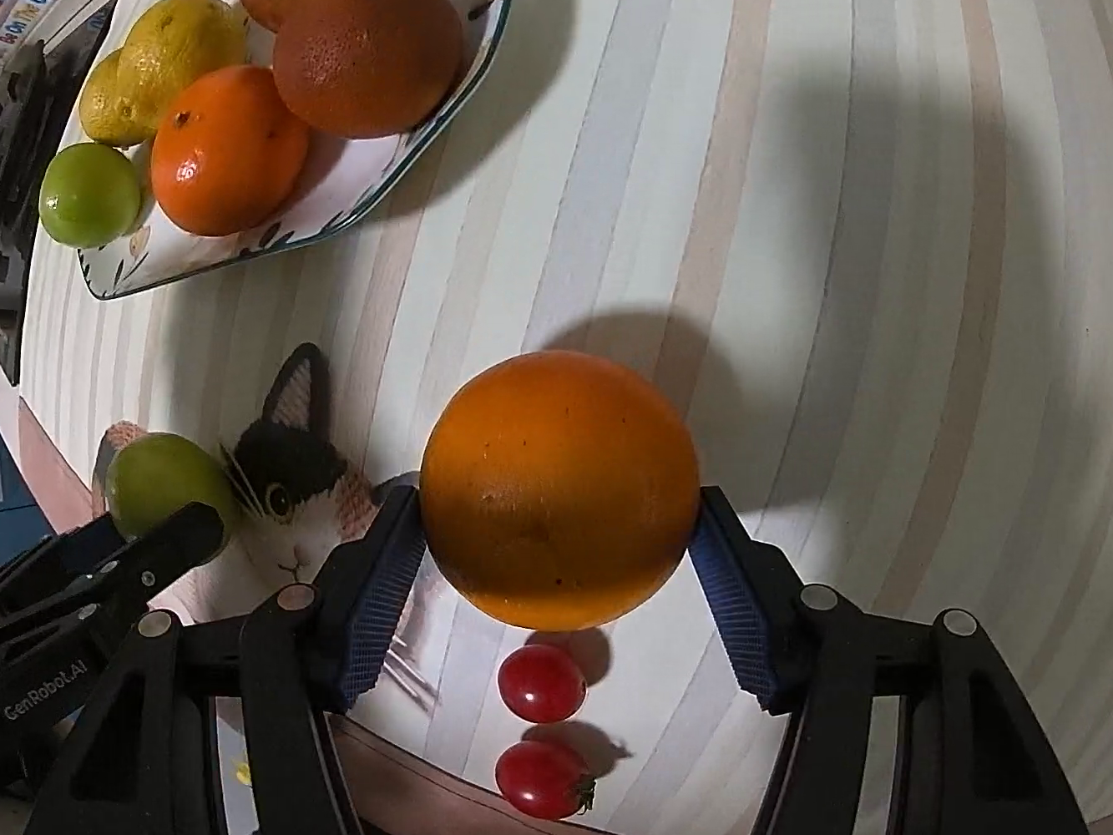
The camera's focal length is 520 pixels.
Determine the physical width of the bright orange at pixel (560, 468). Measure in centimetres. 5 centimetres
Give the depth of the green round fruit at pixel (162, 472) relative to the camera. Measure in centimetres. 13 centimetres
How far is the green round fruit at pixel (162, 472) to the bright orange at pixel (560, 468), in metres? 0.14 metres
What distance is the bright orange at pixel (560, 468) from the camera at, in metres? 0.09 metres
